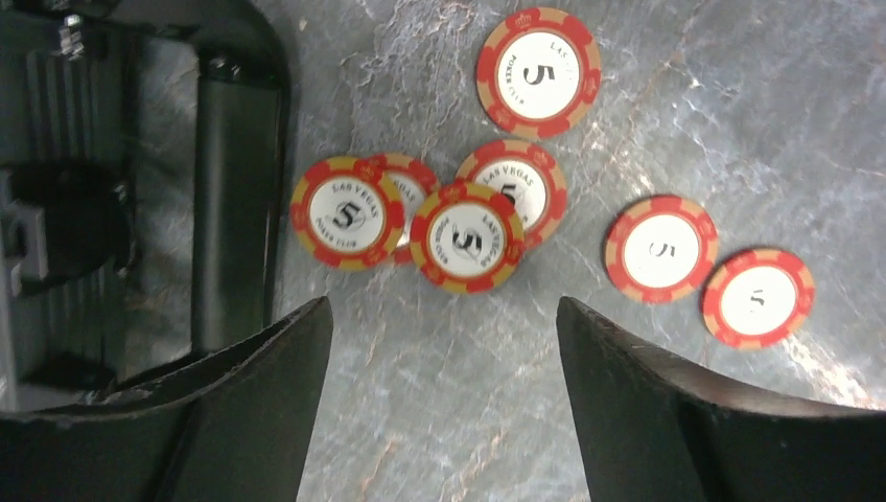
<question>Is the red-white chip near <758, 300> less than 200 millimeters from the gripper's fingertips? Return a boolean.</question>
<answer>True</answer>
